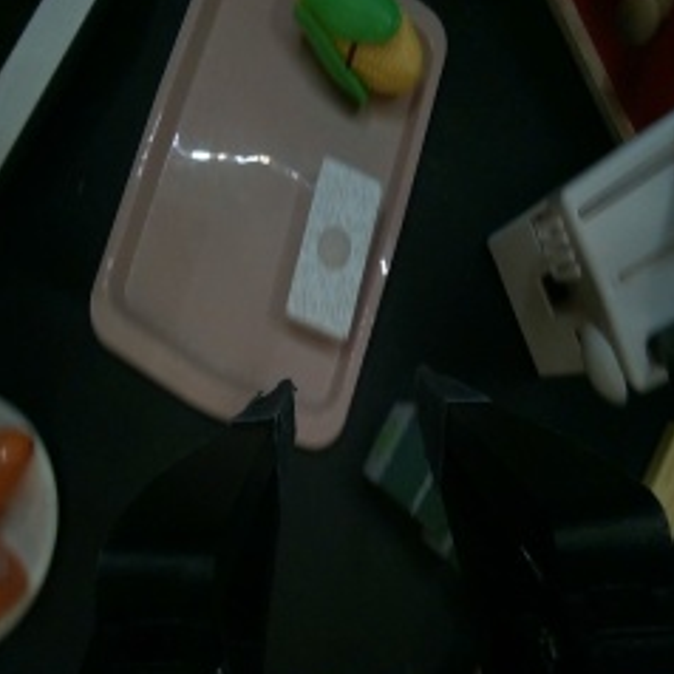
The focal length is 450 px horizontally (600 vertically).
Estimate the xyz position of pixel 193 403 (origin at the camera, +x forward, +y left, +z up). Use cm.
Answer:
(25.5, 8.2, -2.9)

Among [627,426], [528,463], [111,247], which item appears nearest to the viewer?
[528,463]

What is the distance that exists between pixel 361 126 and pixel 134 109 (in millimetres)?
139

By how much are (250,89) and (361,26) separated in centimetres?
7.3

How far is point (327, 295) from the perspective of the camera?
263 millimetres

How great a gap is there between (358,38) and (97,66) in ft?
0.519

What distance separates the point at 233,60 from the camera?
0.277 m

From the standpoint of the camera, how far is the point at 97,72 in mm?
268

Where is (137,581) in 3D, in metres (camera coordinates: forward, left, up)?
(0.069, 0.032, -0.029)

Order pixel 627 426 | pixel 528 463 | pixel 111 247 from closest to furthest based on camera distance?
pixel 528 463, pixel 111 247, pixel 627 426

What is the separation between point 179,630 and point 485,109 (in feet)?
1.013

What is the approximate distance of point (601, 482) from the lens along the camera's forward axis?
7.8 centimetres

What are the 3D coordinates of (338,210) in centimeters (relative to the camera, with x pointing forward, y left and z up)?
(26.7, -0.1, 5.6)

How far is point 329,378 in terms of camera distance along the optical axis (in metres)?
0.269

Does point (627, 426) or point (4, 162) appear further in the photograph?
point (627, 426)

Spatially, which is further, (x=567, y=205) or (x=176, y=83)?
(x=176, y=83)

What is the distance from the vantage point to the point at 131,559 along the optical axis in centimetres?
7.0

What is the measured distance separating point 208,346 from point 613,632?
0.231 meters

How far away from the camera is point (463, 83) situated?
306 millimetres

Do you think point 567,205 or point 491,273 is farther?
point 491,273

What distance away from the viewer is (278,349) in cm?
26.7

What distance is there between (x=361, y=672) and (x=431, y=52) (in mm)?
302

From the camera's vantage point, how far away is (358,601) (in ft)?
0.882
